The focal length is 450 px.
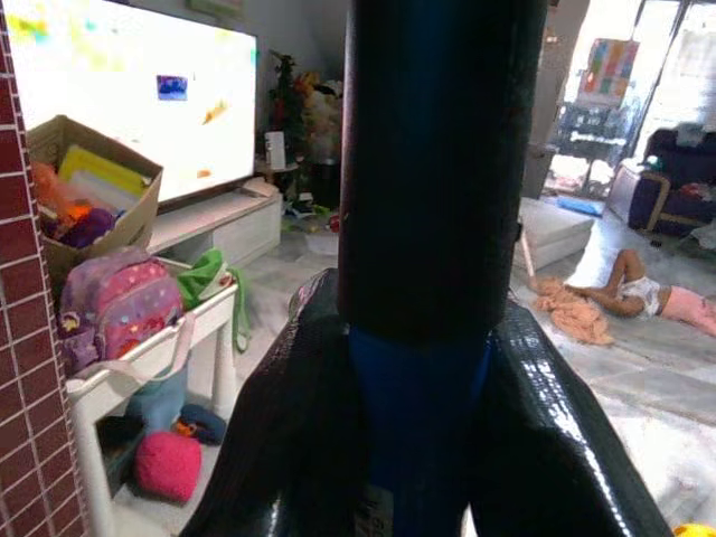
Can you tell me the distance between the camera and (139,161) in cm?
100.8

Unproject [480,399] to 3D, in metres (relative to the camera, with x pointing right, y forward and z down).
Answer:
(0.017, 0.066, 0.020)

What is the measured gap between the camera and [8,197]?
0.491 meters

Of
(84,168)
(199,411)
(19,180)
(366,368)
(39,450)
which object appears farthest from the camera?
(199,411)

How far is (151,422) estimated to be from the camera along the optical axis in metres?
1.053

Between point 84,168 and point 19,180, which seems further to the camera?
point 84,168

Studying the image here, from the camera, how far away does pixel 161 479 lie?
0.968 metres

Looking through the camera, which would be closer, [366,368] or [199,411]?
[366,368]

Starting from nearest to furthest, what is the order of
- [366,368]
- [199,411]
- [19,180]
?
[366,368]
[19,180]
[199,411]

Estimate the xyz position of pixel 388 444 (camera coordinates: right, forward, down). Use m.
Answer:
(0.004, 0.065, 0.027)

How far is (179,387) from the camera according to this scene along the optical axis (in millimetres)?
1159

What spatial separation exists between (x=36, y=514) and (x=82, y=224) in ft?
1.491

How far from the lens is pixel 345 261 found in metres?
0.063

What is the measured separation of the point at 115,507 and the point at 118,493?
3.3 centimetres

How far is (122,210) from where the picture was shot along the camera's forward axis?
973mm

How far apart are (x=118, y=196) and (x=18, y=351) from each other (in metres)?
0.519

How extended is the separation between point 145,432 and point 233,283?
39.0 centimetres

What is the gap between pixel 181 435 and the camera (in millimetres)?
1088

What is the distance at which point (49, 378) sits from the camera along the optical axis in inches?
23.45

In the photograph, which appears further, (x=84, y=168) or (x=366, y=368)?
(x=84, y=168)

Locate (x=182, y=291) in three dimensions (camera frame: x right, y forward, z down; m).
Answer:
(-0.378, 0.958, 0.066)

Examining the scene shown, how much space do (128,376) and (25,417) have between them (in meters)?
0.234

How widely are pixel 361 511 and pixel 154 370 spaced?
0.908 meters
